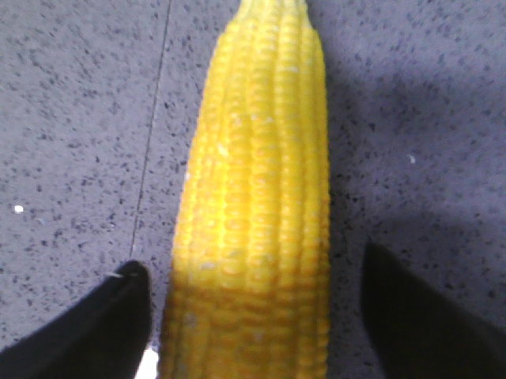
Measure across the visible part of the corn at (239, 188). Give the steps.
Actual span ≈ 4.6 cm
Edges: (184, 188), (328, 190)
Span in pixels = √((328 − 184)² + (190 − 188)²) = 144 px
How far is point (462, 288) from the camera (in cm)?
14.4
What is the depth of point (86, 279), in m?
0.156
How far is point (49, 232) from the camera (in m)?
0.161
